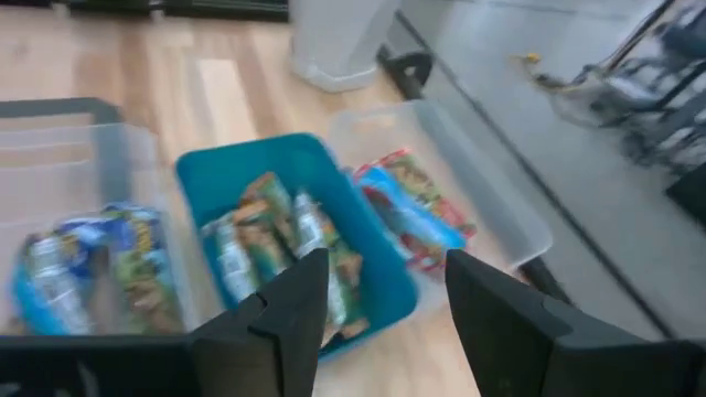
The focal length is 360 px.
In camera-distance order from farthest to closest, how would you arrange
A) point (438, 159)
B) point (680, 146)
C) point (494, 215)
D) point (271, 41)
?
point (680, 146)
point (271, 41)
point (438, 159)
point (494, 215)

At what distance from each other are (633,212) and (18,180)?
2474mm

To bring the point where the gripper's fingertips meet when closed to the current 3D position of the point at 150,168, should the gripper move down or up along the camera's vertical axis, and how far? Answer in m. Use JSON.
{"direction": "up", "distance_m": 0.050}

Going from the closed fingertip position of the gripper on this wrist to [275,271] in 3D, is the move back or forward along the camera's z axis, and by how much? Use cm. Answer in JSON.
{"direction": "forward", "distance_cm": 17.8}

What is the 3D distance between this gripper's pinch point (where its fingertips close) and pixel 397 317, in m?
0.16

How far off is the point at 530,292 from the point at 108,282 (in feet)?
0.96

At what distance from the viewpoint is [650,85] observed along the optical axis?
2.80m

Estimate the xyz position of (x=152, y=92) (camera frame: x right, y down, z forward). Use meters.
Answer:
(-0.234, -0.128, 0.419)

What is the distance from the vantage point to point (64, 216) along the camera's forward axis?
0.30 m

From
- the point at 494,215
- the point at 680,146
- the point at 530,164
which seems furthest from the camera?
the point at 680,146

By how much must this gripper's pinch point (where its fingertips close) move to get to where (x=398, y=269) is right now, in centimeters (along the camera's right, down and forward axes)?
(2.5, 3.4, 16.5)

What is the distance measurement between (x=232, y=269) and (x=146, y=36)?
0.40m

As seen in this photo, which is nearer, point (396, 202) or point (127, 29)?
point (396, 202)

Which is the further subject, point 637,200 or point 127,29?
point 637,200

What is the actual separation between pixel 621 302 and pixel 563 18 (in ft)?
11.07

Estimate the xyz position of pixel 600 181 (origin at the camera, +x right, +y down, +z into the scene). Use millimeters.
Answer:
(1452, -113, 2081)

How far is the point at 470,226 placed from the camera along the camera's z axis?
0.37 meters

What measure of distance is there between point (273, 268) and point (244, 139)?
17.9 centimetres

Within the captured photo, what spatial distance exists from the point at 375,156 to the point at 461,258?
0.34 meters

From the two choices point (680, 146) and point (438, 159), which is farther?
point (680, 146)

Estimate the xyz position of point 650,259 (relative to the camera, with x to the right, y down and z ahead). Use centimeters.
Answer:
(146.3, 28.9, 174.4)

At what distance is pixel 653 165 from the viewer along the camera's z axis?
233.7 cm

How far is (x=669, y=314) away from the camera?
1.54m

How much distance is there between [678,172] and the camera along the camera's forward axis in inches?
91.66

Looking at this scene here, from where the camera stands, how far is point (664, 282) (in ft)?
5.46

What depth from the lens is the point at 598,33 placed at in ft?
11.64

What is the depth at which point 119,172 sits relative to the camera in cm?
33.4
